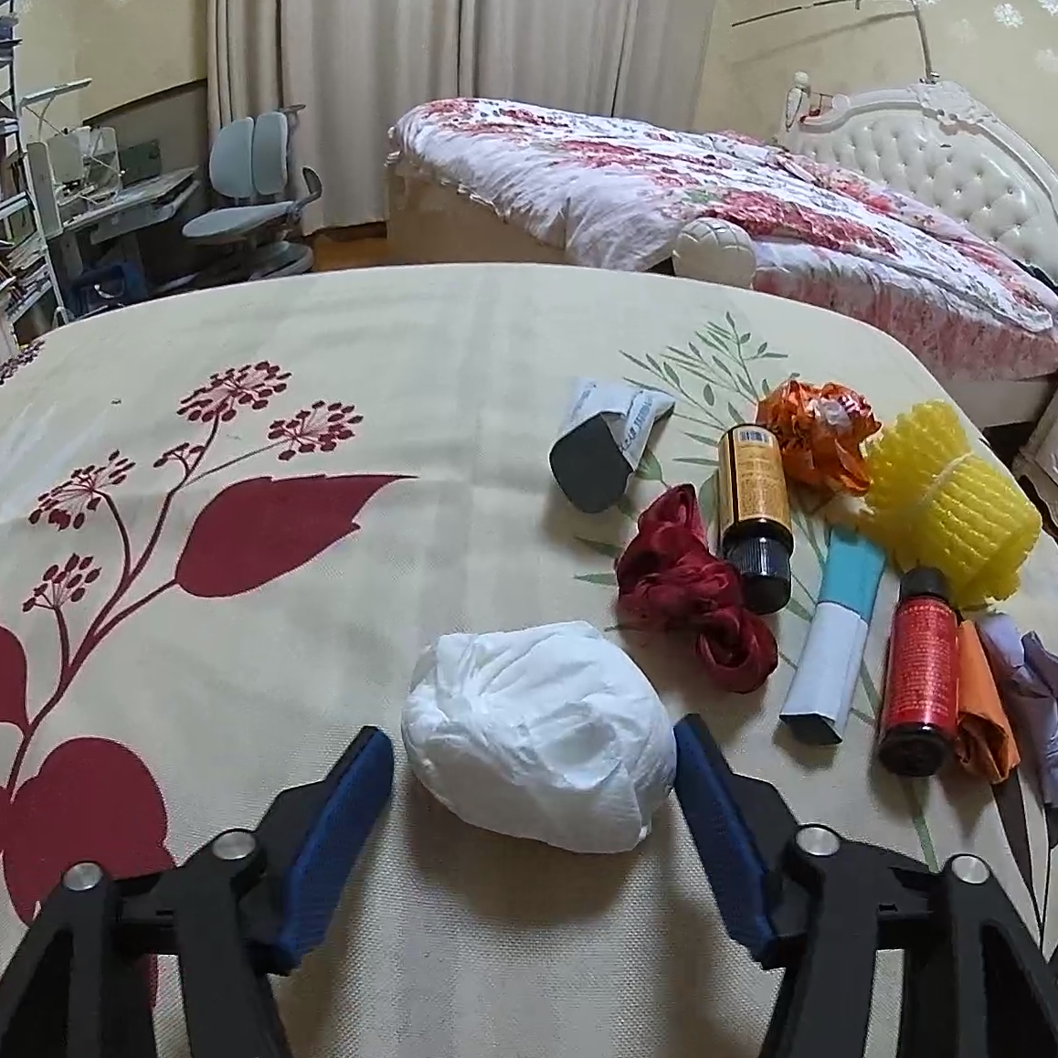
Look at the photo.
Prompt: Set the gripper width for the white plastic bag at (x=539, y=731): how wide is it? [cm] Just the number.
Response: 5.4

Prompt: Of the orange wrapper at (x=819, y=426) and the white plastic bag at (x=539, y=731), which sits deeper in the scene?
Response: orange wrapper

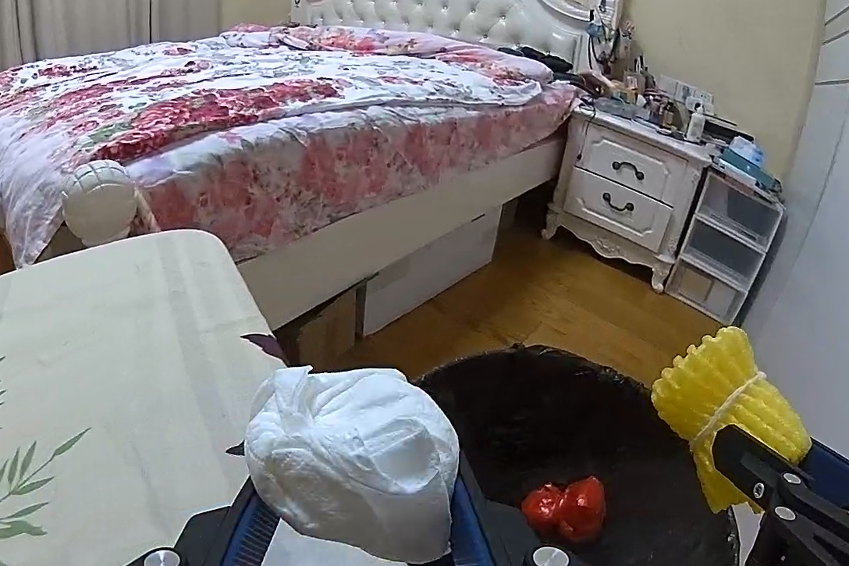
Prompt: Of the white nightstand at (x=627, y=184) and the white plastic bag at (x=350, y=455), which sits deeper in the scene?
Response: white nightstand

